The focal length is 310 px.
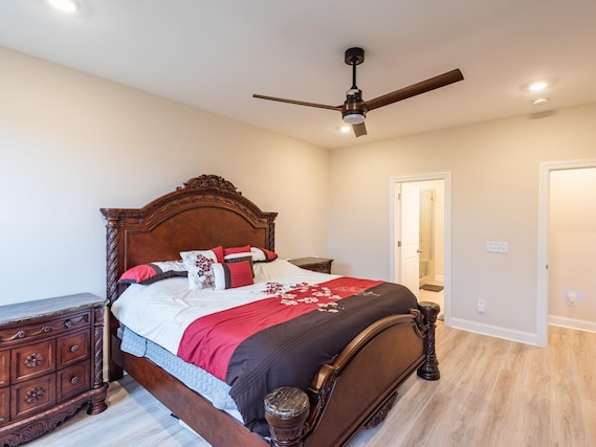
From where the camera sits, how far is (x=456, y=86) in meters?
2.84

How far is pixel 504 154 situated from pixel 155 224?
411 centimetres

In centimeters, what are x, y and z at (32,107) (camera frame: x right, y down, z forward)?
(-209, -92, 247)

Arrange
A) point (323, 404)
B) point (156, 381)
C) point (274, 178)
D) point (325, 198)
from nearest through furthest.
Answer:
point (323, 404) < point (156, 381) < point (274, 178) < point (325, 198)

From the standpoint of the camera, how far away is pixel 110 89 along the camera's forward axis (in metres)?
2.88

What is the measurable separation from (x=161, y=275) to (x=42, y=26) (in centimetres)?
196

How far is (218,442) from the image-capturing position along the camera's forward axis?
1721 millimetres

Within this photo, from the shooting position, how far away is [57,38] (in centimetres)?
221

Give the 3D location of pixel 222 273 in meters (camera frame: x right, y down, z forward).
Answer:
(-0.68, 0.46, 2.80)

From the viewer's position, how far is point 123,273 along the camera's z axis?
2824 mm

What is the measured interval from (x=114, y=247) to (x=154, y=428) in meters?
1.51

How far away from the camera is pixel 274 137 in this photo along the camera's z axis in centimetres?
447

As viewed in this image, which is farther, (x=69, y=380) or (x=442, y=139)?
(x=442, y=139)

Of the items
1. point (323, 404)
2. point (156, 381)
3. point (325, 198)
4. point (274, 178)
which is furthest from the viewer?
point (325, 198)

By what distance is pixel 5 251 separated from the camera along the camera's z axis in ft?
7.72

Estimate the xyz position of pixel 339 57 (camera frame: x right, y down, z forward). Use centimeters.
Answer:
(33, -130, 237)

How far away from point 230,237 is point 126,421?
1.99 metres

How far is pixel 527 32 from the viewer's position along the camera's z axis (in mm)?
2026

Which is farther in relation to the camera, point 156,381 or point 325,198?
point 325,198

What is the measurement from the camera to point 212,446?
5.98 ft

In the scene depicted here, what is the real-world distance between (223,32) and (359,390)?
2.53 metres

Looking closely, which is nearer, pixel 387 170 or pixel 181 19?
pixel 181 19

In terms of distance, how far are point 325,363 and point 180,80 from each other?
268cm
